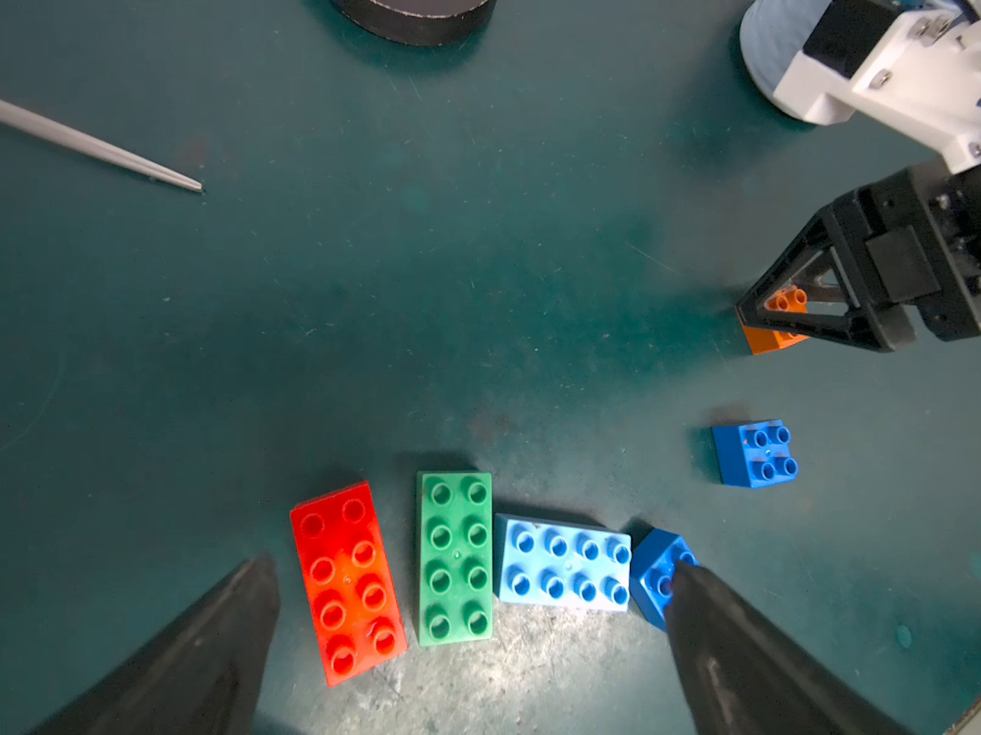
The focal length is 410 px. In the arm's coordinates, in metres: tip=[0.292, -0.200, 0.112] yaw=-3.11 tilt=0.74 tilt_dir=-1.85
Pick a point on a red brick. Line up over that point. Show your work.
Red brick: pixel (346, 583)
Going straight down, the gripper lands at: (422, 532)
Error right in the image: about -0.030 m
Error up in the image: about -0.016 m
Image right, in the arm's axes = (cos(yaw), sin(yaw)) = (cos(-3.11), sin(-3.11)) = (-1.000, -0.032)
Image up, in the arm's axes = (-sin(yaw), cos(yaw)) = (0.032, -1.000)
Move = error right * image right + error up * image up = -0.030 * (-1.000, -0.032) + (-0.016) * (0.032, -1.000) = (0.029, 0.017) m
Goal = tip + move = (0.292, -0.200) + (0.029, 0.017) = (0.321, -0.183) m
Distance to move = sqrt(0.029^2 + 0.017^2) = 0.034 m
Lined up before the move (within 0.02 m)? 0.034 >= 0.02, so no
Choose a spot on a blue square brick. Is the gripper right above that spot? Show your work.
Blue square brick: pixel (653, 563)
Going straight down, the gripper lands at: (422, 532)
Error right in the image: about 0.111 m
Error up in the image: about -0.017 m
Image right, in the arm's axes = (cos(yaw), sin(yaw)) = (cos(-3.11), sin(-3.11)) = (-1.000, -0.032)
Image up, in the arm's axes = (-sin(yaw), cos(yaw)) = (0.032, -1.000)
Move = error right * image right + error up * image up = 0.111 * (-1.000, -0.032) + (-0.017) * (0.032, -1.000) = (-0.112, 0.013) m
Goal = tip + move = (0.292, -0.200) + (-0.112, 0.013) = (0.180, -0.187) m
Distance to move = sqrt((-0.112)^2 + 0.013^2) = 0.113 m
Lined up (within 0.02 m)? 0.113 >= 0.02, so no
